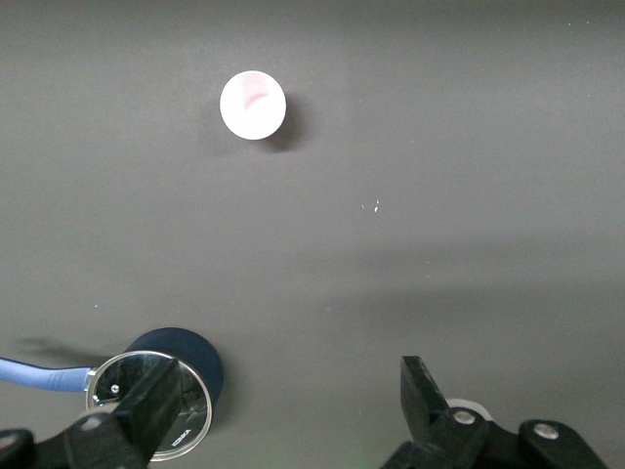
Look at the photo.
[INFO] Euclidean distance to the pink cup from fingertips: 0.364 m
